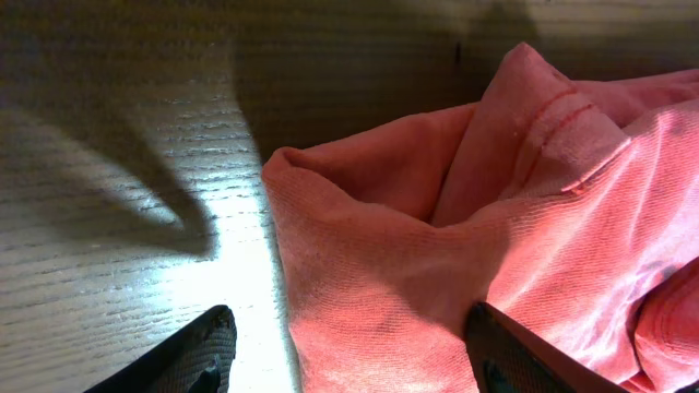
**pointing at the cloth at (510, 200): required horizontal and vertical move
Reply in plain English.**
Go 4.1 centimeters right and 3.2 centimeters up.

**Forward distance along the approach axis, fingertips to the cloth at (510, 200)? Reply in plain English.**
0.9 centimeters in the pointing direction.

